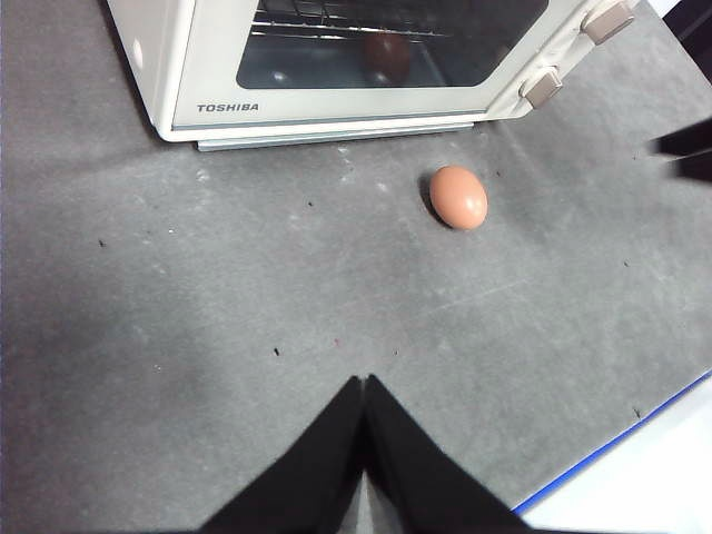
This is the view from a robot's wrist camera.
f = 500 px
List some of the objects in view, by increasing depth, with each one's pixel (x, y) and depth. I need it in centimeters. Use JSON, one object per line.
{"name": "white toaster oven", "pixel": [214, 73], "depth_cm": 29.4}
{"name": "brown egg", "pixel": [457, 195], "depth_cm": 42.5}

